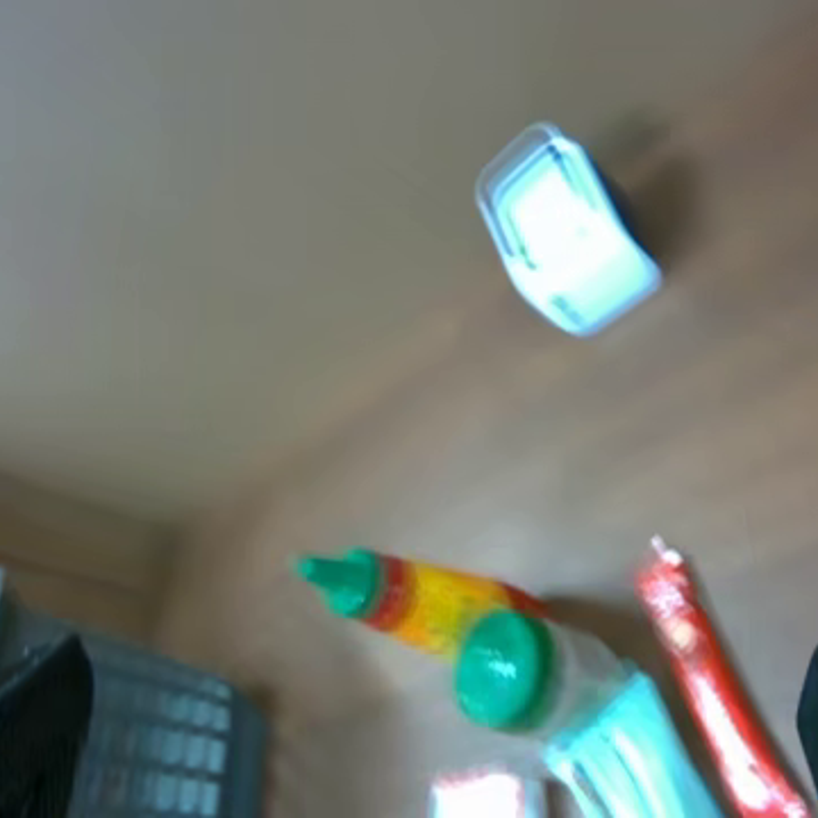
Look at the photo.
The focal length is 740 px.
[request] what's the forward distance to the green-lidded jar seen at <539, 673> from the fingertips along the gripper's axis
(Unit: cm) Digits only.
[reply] 22.3
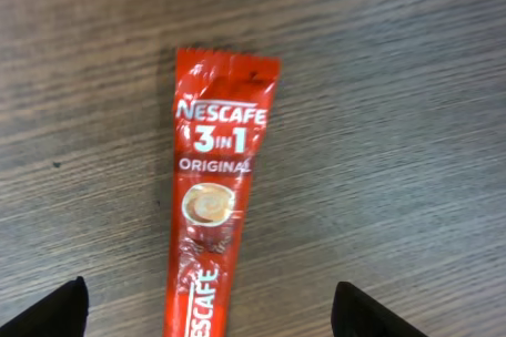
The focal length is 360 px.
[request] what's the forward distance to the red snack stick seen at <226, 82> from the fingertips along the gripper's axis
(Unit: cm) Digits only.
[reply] 4.6
